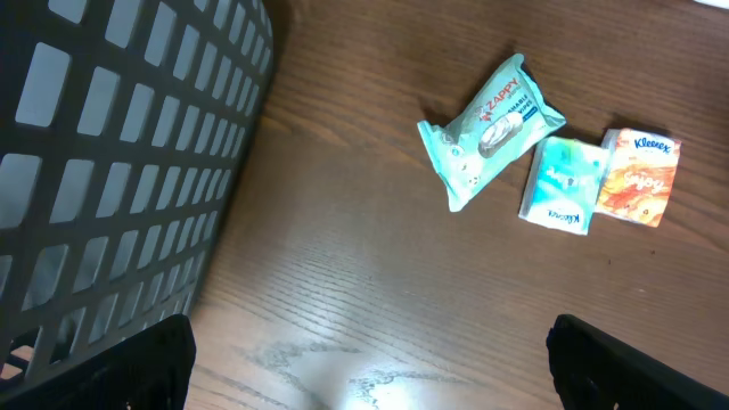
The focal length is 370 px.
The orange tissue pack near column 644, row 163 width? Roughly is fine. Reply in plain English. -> About 0.05 m.
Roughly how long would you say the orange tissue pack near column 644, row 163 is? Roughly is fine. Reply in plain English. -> About 0.07 m, I think.
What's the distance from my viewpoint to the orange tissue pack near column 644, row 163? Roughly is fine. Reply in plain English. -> That's 0.30 m.
